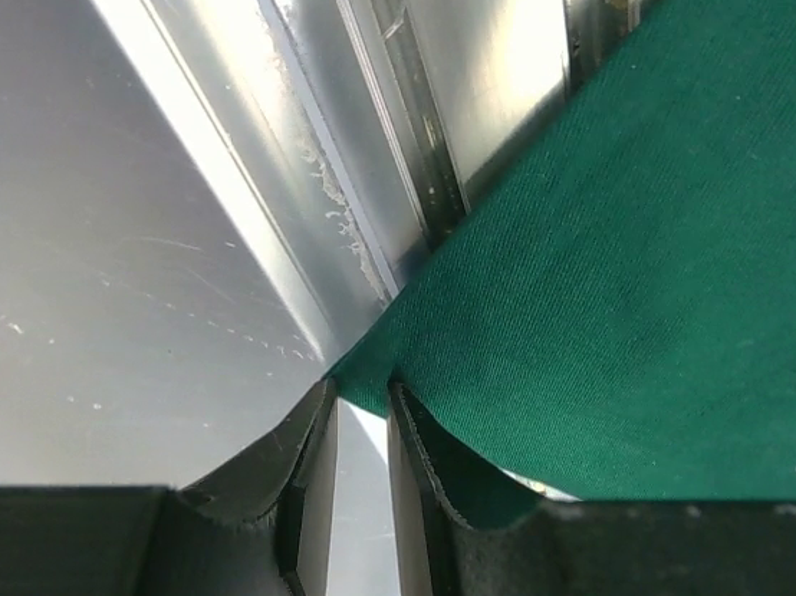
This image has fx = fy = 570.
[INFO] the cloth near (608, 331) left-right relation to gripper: Right.
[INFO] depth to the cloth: 4.6 inches.
